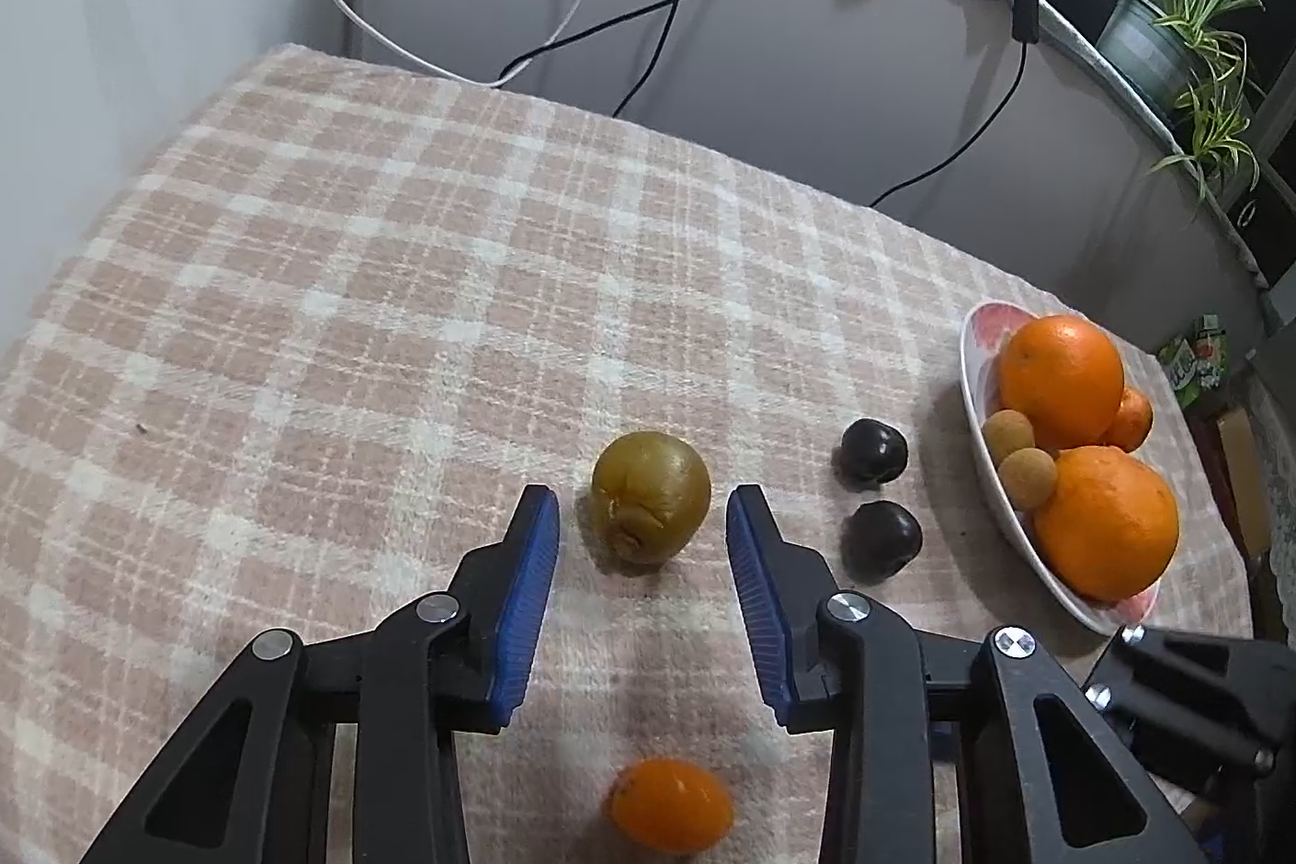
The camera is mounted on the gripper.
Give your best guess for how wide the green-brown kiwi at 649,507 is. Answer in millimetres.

30 millimetres

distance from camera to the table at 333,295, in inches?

6.4 inches

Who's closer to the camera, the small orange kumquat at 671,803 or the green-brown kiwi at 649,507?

the small orange kumquat

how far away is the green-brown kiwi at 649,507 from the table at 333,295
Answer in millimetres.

119 millimetres

